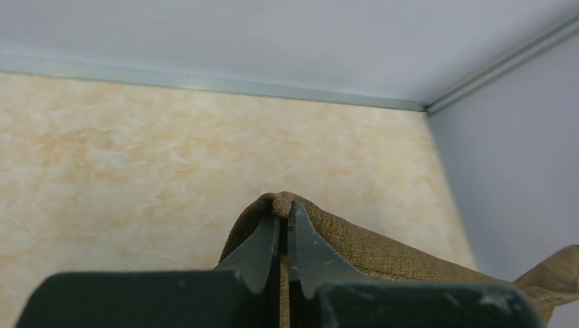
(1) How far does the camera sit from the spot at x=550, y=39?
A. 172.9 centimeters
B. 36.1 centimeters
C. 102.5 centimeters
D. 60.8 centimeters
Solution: D
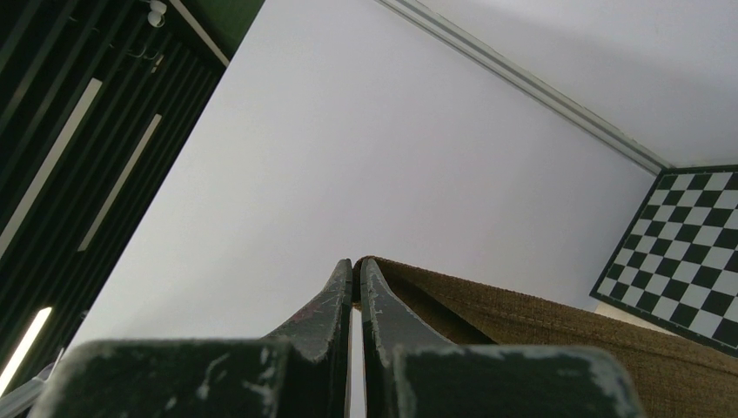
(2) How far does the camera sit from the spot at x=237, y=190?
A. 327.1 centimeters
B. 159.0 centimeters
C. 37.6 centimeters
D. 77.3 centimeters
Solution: D
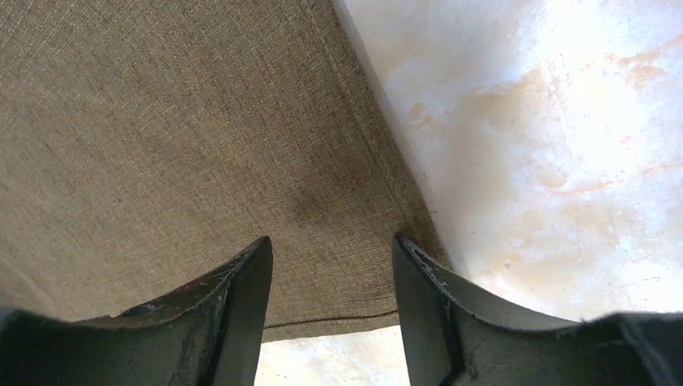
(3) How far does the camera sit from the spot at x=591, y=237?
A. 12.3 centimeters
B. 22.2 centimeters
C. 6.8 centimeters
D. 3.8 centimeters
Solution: A
